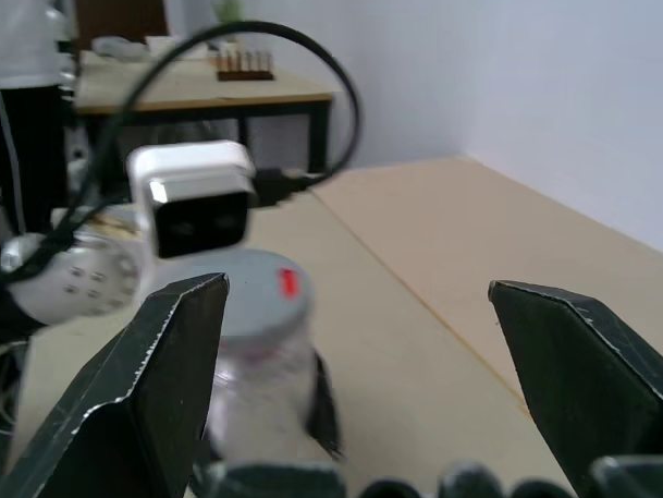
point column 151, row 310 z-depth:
7.2 centimetres.
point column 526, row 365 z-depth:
8.8 centimetres.
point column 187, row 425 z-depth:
7.4 centimetres.
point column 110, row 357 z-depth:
6.3 centimetres.
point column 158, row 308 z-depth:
7.3 centimetres.
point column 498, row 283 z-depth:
10.0 centimetres.
